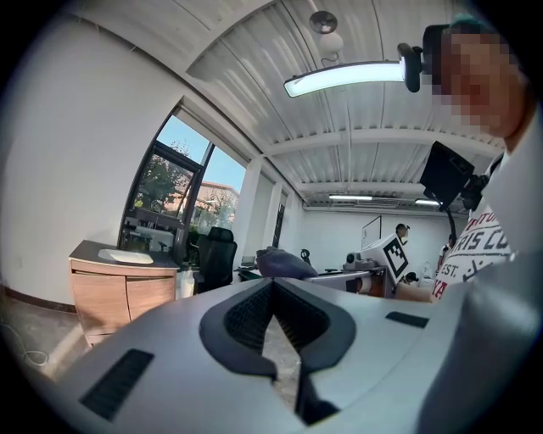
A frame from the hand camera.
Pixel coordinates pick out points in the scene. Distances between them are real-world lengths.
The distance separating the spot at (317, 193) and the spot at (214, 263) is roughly 3.69 m.
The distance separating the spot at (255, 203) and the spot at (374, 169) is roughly 2.91 m.
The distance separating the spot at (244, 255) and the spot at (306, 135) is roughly 2.68 m.
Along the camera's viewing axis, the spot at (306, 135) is 2.05 m out.
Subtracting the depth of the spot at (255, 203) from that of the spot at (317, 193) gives 1.21 m.
